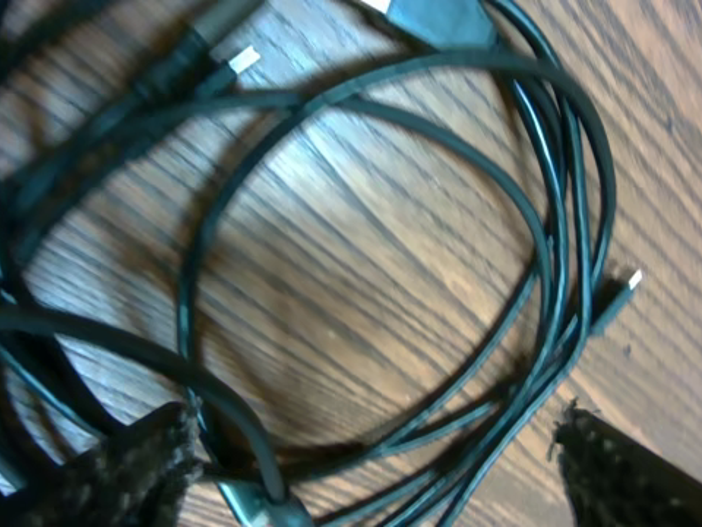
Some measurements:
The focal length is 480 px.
Input: Which is the far one, the surface at (296, 466) or the surface at (316, 139)?
Output: The surface at (296, 466).
Input: Depth estimate for the surface at (247, 169), please. Report lengths in mm.
Output: Around 122 millimeters.
Input: what depth is the surface at (268, 50) at
Report lengths in mm.
Output: Around 117 millimeters.
Input: Along the viewing direction, how far away is the surface at (430, 280) in mm?
Output: Around 155 millimeters.
Input: Can you tell how far the surface at (53, 448) is from the camera in mm?
Output: Around 129 millimeters.
Input: Depth of the surface at (299, 429) from the viewer in mm?
Output: Around 155 millimeters.
Input: how far away is the surface at (53, 448) from the surface at (296, 466)
Report lengths in mm.
Output: Around 70 millimeters.
Input: Checking: how far is the surface at (299, 429) from the surface at (430, 280) in mm?
Output: Around 65 millimeters.
